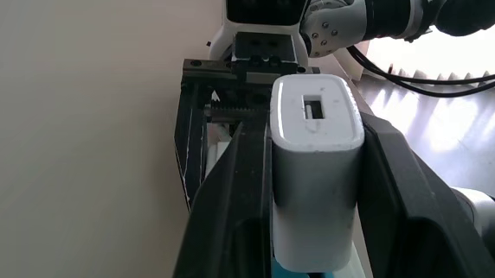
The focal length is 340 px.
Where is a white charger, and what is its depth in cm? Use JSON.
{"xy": [315, 172], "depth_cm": 8.0}
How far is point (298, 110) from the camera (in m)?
0.09
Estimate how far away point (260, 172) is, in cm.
6.8
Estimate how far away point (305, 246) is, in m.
0.09
